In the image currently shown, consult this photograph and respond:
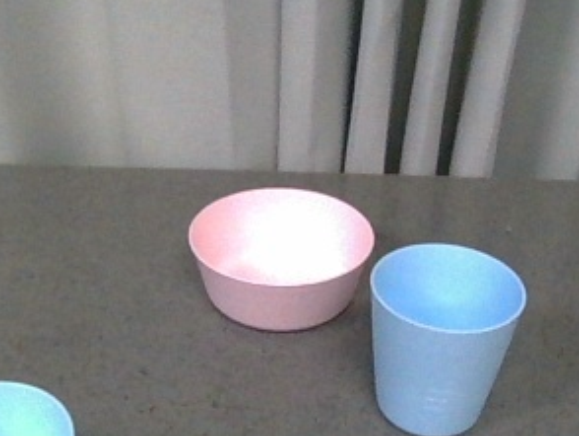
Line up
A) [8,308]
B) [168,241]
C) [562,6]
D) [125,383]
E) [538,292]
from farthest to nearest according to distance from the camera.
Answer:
[562,6] > [168,241] > [538,292] > [8,308] > [125,383]

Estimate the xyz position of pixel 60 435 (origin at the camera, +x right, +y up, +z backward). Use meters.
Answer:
(-0.097, -0.092, -0.322)

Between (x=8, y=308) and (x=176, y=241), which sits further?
(x=176, y=241)

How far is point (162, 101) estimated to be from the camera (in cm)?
67.9

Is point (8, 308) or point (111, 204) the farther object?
point (111, 204)

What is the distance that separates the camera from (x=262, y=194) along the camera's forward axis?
561 millimetres

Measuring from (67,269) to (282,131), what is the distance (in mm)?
231

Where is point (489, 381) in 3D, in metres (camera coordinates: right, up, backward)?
(0.102, -0.084, -0.401)

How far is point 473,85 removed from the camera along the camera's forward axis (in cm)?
65.9

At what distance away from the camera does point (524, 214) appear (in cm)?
64.7

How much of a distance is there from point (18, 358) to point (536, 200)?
0.435m

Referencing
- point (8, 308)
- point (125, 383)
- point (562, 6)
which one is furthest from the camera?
point (562, 6)

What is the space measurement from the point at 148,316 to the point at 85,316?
4.1 centimetres

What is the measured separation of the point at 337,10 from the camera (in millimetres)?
624

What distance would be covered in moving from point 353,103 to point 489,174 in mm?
139

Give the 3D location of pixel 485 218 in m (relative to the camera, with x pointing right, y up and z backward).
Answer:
(0.156, -0.001, -0.639)

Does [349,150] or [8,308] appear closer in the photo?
[8,308]

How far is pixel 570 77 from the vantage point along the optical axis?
66.9cm

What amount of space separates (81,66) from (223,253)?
243 mm

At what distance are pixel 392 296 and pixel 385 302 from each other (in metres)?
0.044

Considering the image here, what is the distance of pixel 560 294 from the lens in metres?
0.542

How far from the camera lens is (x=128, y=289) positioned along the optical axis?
0.535m

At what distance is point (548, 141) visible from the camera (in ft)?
2.312
